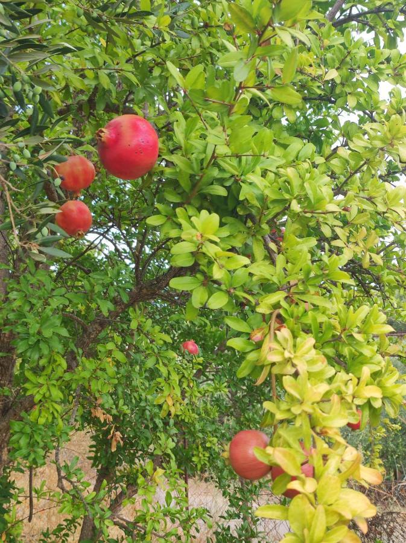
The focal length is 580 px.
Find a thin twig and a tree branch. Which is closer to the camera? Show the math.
Thin twig: at (31, 494), depth ≈ 168.2 cm
Tree branch: at (363, 14), depth ≈ 131.5 cm
Depths: 131.5 < 168.2
Closer: tree branch
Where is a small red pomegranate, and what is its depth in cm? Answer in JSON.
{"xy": [128, 146], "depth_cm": 76.3}
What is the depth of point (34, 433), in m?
1.087
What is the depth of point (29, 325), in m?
0.982
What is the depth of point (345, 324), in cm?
69.3
